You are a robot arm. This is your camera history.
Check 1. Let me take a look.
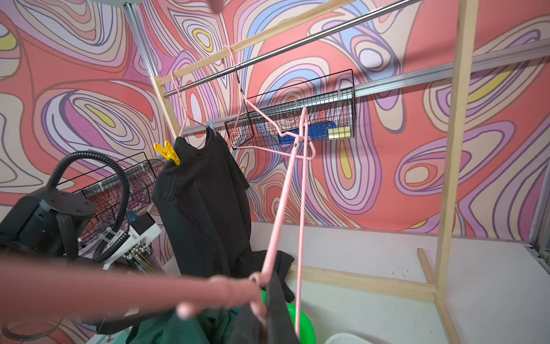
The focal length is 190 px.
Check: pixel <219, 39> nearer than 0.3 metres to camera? No
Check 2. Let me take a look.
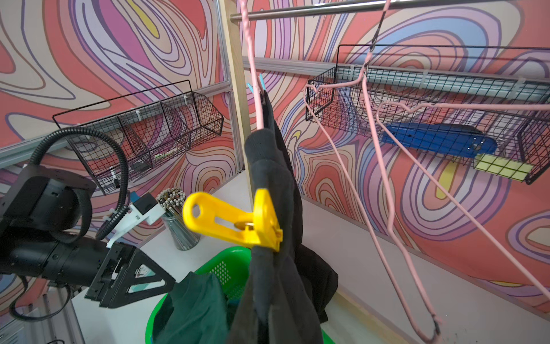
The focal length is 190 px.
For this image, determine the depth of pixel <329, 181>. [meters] 0.72
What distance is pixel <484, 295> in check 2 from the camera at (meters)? 0.49
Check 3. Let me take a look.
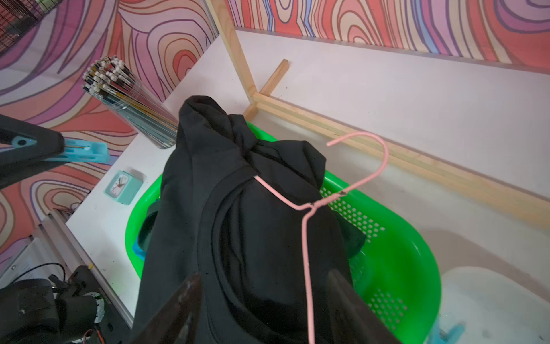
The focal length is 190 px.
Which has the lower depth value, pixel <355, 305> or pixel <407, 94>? pixel <355, 305>
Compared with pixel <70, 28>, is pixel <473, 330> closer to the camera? Yes
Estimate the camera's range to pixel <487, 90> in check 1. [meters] 0.46
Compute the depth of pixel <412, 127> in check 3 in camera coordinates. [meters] 0.36
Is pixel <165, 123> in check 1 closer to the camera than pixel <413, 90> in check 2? No
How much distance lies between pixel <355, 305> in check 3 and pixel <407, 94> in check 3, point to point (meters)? 0.45
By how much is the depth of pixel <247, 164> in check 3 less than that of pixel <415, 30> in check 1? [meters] 0.23
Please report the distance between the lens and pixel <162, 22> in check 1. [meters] 0.76
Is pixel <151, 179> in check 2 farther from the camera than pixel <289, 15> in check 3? Yes
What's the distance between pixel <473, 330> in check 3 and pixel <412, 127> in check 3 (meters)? 0.29
